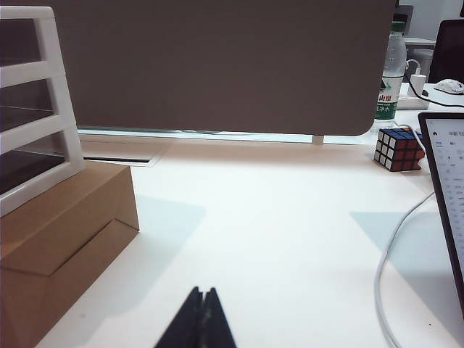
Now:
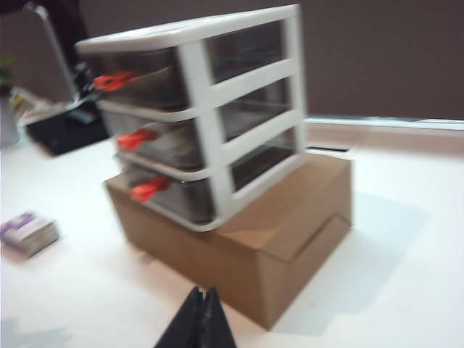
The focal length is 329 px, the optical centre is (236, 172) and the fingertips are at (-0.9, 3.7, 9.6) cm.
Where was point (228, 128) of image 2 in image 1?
out of view
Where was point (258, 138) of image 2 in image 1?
[4, 144]
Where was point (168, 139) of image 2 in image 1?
out of view
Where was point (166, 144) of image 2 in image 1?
out of view
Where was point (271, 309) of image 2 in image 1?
[24, 331]
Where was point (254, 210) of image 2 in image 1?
[6, 223]
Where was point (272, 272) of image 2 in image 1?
[23, 288]
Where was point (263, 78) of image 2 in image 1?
[8, 78]
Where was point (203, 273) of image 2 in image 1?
out of view
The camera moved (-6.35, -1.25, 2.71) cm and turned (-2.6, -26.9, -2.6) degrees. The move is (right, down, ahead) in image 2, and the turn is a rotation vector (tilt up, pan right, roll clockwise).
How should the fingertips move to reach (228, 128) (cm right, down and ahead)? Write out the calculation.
Match in image 1: out of view, so can't triangulate
Depth ≈ 27.5 cm
Right of the camera = (x - centre x) · depth / focal length = (228 - 236) · 27.5 / 329 = -0.7 cm
Down from the camera = (y - centre y) · depth / focal length = (128 - 172) · 27.5 / 329 = -3.7 cm
From the fingertips = (right, down, depth) - fingertips = (-0.7, -3.7, 27.5) - (-0.9, 3.7, 9.6) = (0.2, -7.4, 17.9) cm
Between the fingers? no
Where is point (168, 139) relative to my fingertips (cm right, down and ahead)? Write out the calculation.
Match in image 1: out of view, so can't triangulate
Depth ≈ 26.3 cm
Right of the camera = (x - centre x) · depth / focal length = (168 - 236) · 26.3 / 329 = -5.4 cm
Down from the camera = (y - centre y) · depth / focal length = (139 - 172) · 26.3 / 329 = -2.6 cm
From the fingertips = (right, down, depth) - fingertips = (-5.4, -2.6, 26.3) - (-0.9, 3.7, 9.6) = (-4.5, -6.3, 16.7) cm
Between the fingers? no
